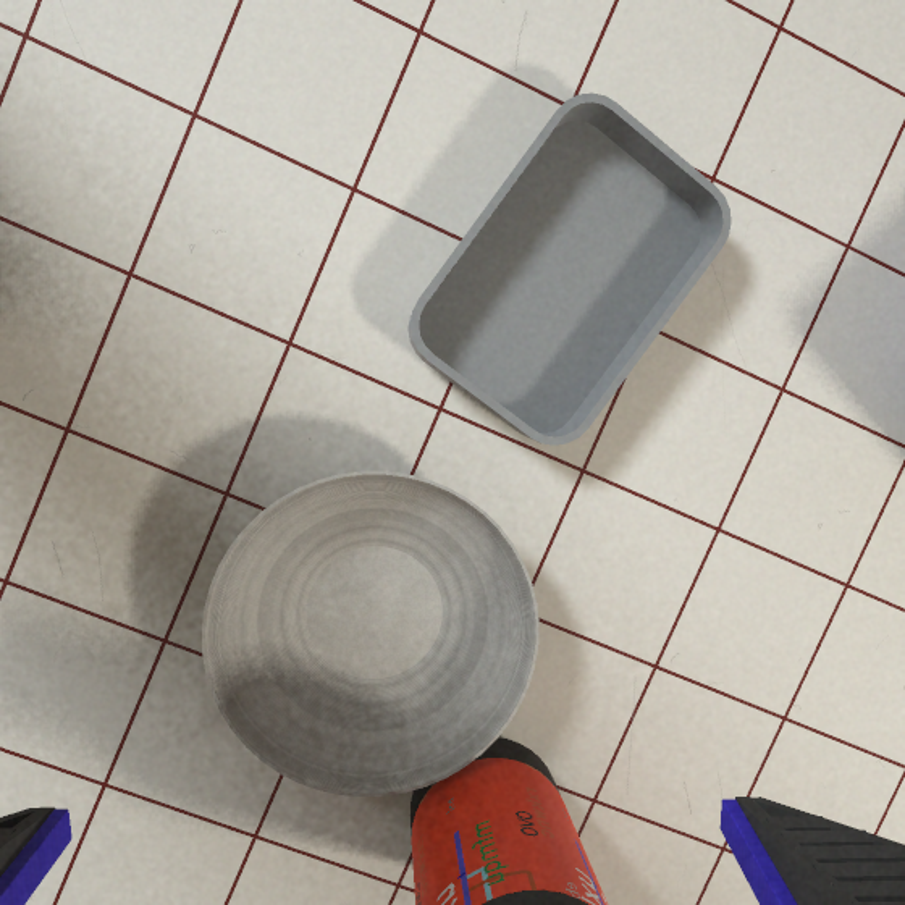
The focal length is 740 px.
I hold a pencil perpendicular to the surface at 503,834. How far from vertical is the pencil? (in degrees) About 90°.
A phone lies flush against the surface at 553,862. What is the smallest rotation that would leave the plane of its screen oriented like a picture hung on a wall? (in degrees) About 0°.
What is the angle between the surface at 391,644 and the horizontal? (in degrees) About 0°.
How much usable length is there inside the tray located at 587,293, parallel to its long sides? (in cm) About 9.1 cm.
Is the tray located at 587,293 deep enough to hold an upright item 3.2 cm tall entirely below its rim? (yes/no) No.
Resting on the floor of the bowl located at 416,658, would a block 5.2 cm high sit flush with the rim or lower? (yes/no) No.
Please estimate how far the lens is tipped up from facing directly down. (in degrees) About 8°.
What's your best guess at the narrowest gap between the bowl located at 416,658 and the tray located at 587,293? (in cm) About 2.8 cm.
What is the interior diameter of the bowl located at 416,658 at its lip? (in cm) About 10.0 cm.
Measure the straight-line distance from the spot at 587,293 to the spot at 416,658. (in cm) About 13.6 cm.
